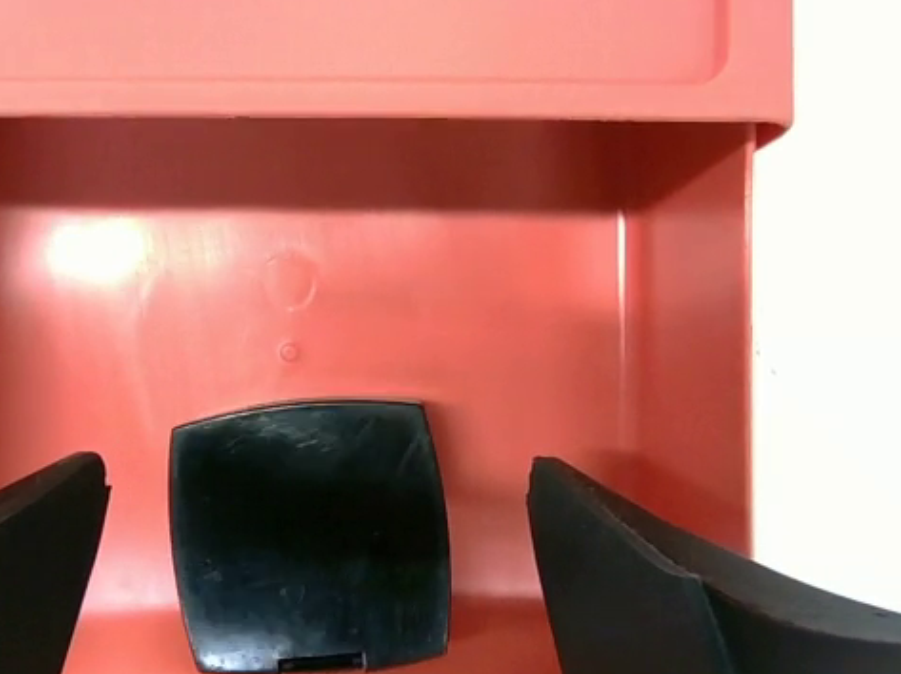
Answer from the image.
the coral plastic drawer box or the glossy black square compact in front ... the coral plastic drawer box
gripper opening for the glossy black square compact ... 6.7 cm
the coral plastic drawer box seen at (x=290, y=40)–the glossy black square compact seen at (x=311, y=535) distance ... 10.8 cm
